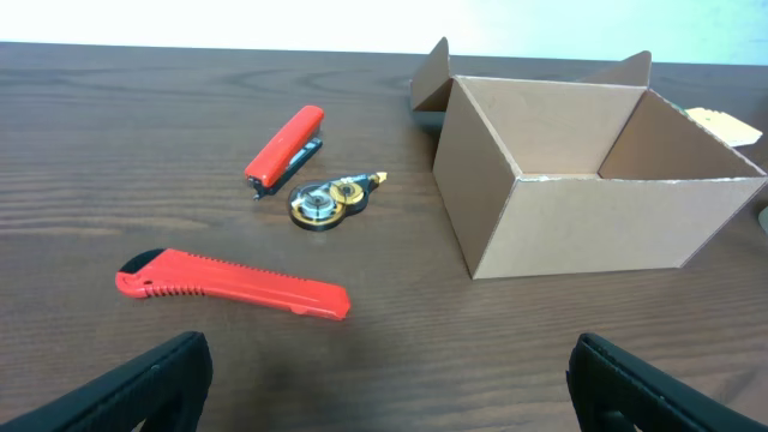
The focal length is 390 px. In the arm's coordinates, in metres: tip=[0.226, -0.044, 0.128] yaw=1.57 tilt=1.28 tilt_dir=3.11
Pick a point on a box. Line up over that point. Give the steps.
Box: pixel (591, 185)
Where the gripper would land: below the picture
Gap right in the picture ≈ 0.131 m
Gap up in the picture ≈ 0.141 m
Picture right, in the arm's axes = (cos(yaw), sin(yaw)) = (cos(1.57), sin(1.57)) = (0.001, 1.000)
Picture up, in the arm's axes = (-sin(yaw), cos(yaw)) = (-1.000, 0.001)
Move = gap right × picture right + gap up × picture up = 0.131 × (0.001, 1.000) + 0.141 × (-1.000, 0.001) = (-0.141, 0.131) m
Goal = tip + move = (0.226, -0.044) + (-0.141, 0.131) = (0.085, 0.087) m
Length of the move = √((-0.141)² + 0.131²) = 0.192 m
Lined up already (within 0.02 m)? 0.192 ≥ 0.02, so no
